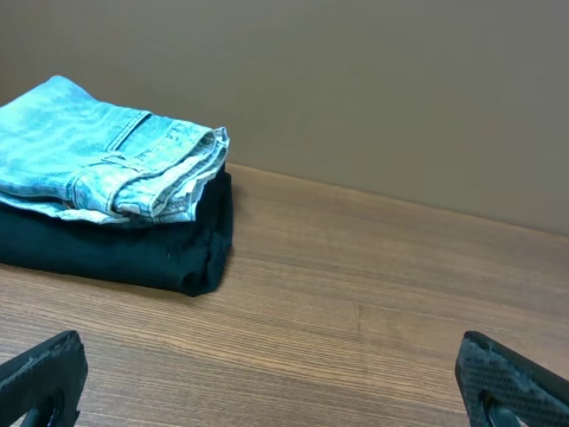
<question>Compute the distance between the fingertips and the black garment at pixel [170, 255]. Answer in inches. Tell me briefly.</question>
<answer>Close to 10 inches.</answer>
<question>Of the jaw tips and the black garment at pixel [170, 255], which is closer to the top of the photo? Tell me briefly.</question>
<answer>The black garment at pixel [170, 255] is nearer the top of the photo than the jaw tips.</answer>
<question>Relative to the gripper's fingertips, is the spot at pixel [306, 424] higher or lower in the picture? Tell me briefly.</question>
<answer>The spot at pixel [306, 424] is lower in the picture.</answer>
